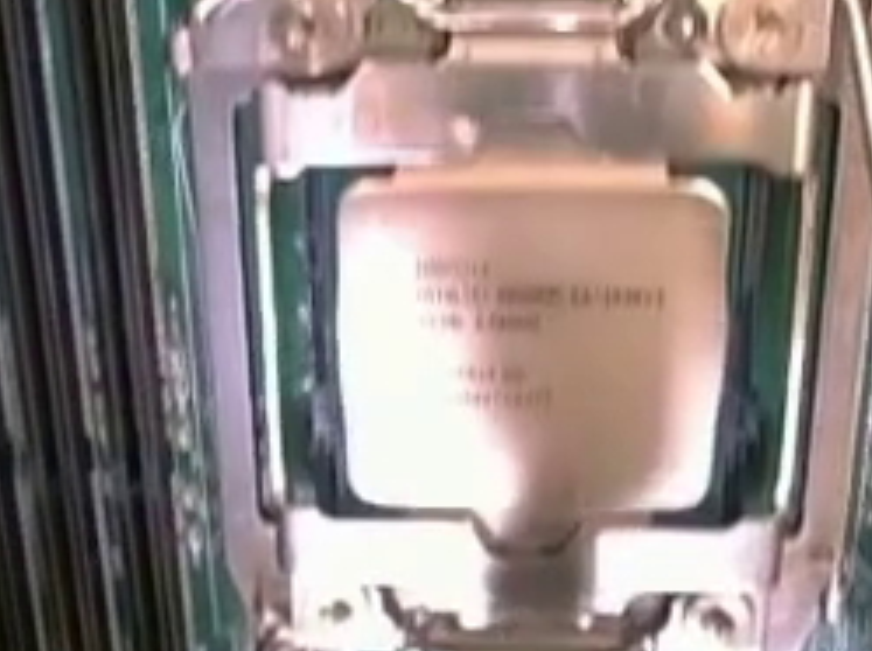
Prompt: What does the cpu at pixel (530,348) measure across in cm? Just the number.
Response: 4.3

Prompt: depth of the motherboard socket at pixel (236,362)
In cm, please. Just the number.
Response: 16.5

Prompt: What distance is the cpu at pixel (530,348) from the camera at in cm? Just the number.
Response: 15.4

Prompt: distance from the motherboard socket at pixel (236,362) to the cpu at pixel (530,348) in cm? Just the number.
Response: 3.6

